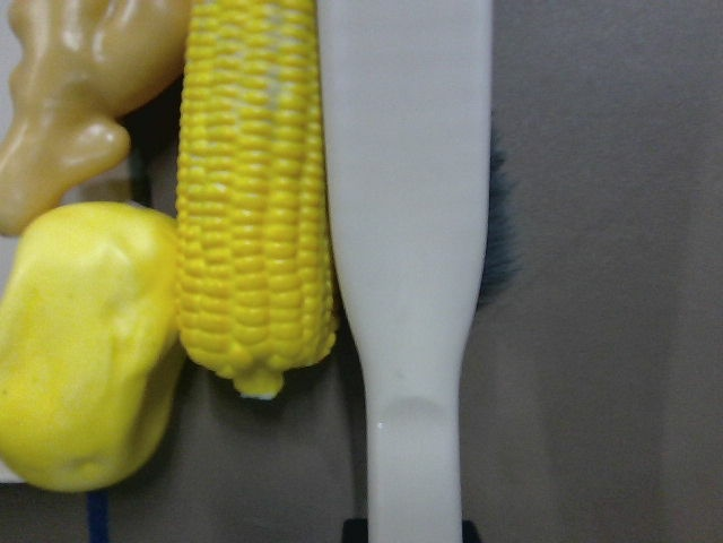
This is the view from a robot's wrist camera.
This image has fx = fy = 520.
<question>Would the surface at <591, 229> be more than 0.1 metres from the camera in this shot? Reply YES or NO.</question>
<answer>YES</answer>
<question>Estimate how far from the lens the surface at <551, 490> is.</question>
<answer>0.18 metres</answer>
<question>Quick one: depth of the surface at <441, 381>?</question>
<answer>0.12 metres</answer>
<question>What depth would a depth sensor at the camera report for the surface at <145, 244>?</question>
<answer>0.15 metres</answer>
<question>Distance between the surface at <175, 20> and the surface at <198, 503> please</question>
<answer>0.17 metres</answer>
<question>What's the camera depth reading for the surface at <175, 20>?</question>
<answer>0.15 metres</answer>
